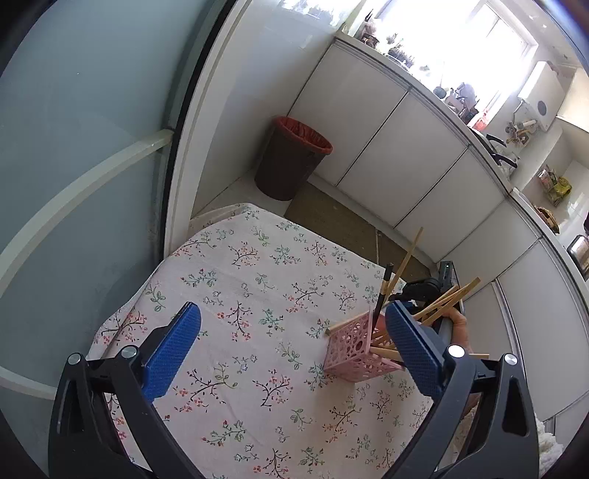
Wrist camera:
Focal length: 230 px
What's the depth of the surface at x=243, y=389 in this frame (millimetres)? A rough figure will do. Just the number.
235

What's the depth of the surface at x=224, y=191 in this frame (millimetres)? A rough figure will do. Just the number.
862

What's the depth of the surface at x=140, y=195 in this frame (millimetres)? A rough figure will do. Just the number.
195

